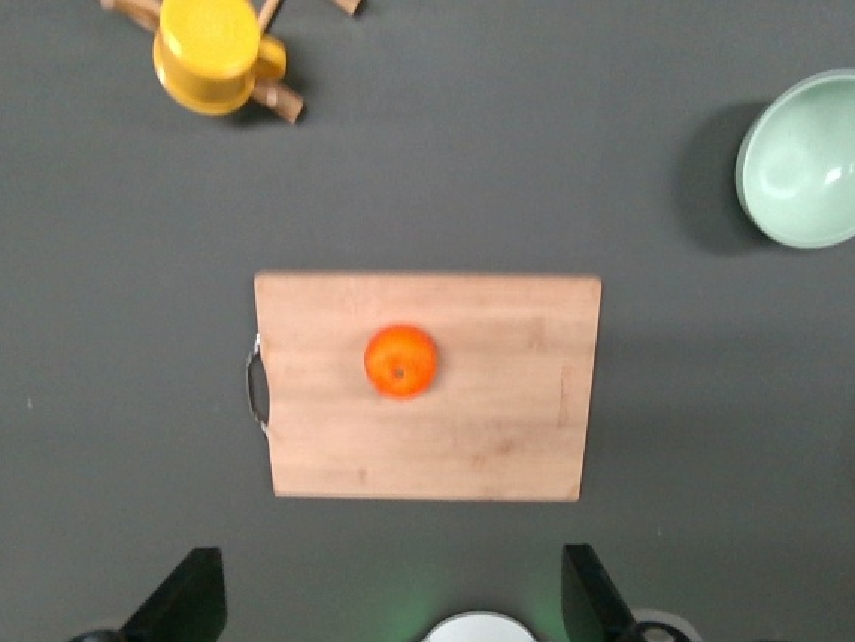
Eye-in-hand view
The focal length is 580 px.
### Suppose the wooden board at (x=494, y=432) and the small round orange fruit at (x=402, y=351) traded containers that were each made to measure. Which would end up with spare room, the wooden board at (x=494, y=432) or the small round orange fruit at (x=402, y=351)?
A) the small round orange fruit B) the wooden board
A)

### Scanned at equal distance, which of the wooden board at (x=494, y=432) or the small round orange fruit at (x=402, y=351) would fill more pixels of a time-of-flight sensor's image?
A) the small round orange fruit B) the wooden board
B)

